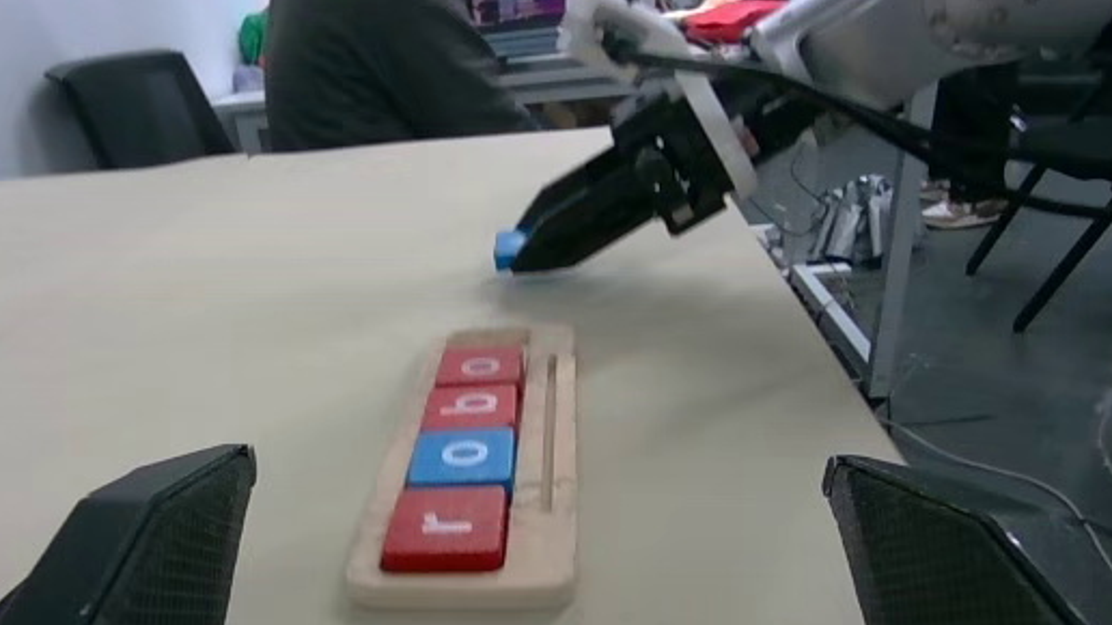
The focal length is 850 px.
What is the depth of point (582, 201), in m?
0.36
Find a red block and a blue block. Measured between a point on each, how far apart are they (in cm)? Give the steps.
Red block: at (445, 529), depth: about 21.1 cm
Blue block: at (468, 455), depth: about 24.0 cm
Difference across the image: about 1.8 cm
Depth difference = 24.0 - 21.1 = 2.9 cm
Distance = sqrt(difference across the image^2 + depth difference^2) = sqrt(1.8^2 + 2.9^2) = 3.4 cm
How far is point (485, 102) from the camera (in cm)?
90.0
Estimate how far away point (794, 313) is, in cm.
33.9
